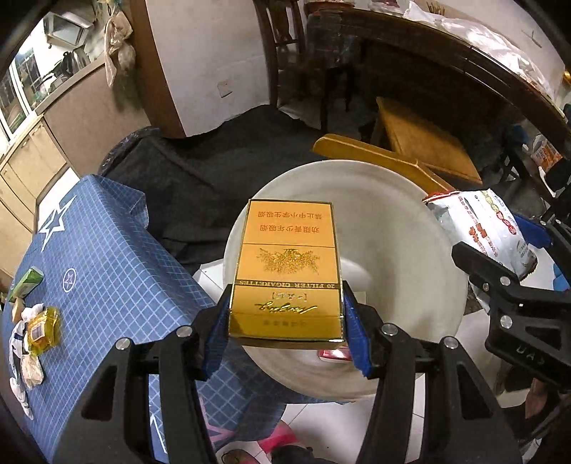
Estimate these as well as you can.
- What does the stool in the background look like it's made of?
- Wood
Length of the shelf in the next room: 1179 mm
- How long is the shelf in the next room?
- 1179 mm
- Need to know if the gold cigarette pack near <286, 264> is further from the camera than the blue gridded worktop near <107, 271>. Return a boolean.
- false
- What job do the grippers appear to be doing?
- They seem to be clearing items off a table and dropping them into a bin.
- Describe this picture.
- Black robot grippers hold a gold box and a crumpled wrapper near a round, pale bin, beside a table with a blue checked cover in a cluttered room.
